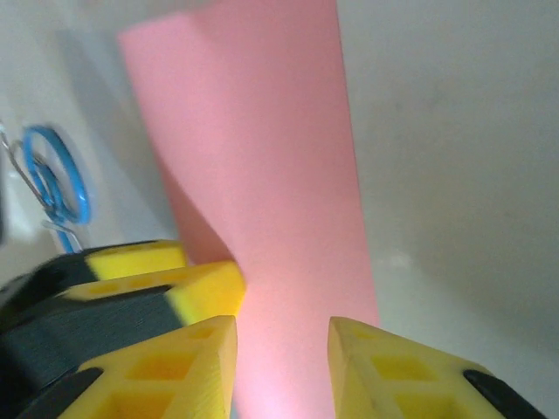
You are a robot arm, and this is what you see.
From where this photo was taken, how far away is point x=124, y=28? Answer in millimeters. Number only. 163
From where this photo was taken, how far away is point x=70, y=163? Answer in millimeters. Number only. 307
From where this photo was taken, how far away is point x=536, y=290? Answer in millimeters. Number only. 78
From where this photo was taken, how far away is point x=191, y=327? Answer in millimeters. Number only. 82
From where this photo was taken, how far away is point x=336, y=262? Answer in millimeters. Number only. 120
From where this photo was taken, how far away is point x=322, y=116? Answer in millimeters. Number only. 102
